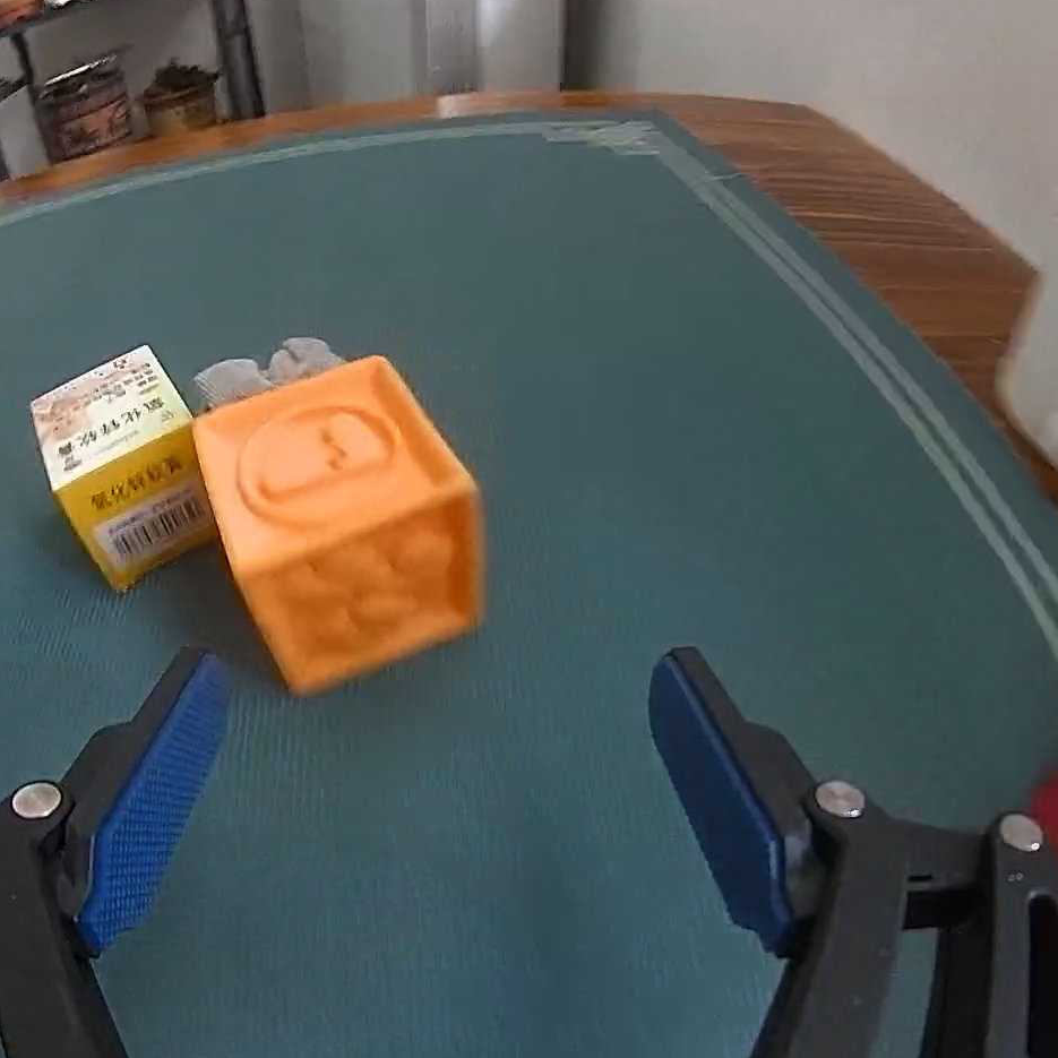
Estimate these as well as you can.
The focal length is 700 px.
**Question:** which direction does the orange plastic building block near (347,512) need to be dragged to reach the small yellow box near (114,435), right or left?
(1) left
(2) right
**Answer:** 1

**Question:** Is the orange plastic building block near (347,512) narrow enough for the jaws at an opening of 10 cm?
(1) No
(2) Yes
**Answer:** 2

